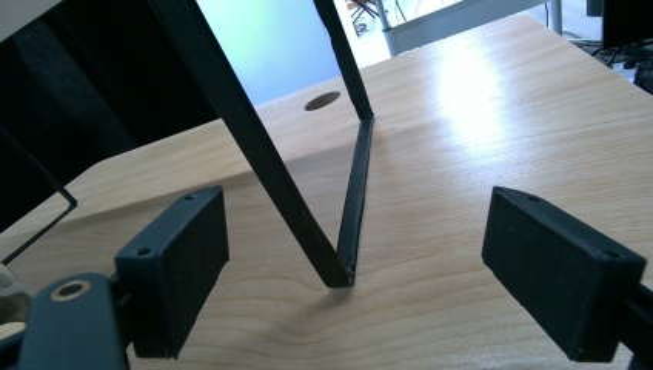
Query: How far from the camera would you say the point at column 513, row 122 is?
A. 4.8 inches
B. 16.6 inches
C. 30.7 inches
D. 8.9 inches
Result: D
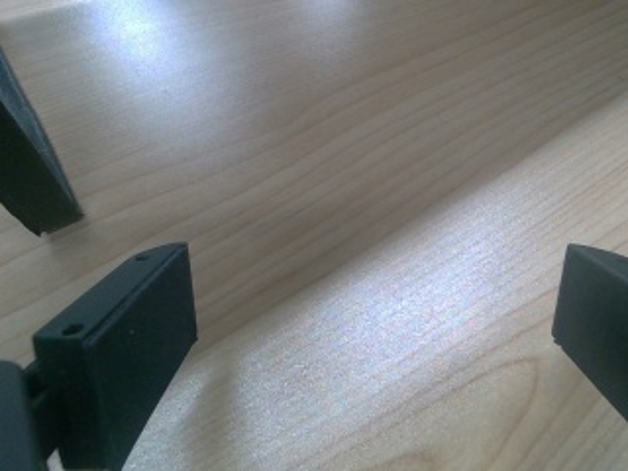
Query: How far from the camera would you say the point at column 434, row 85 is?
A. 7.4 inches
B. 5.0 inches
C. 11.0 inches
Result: A
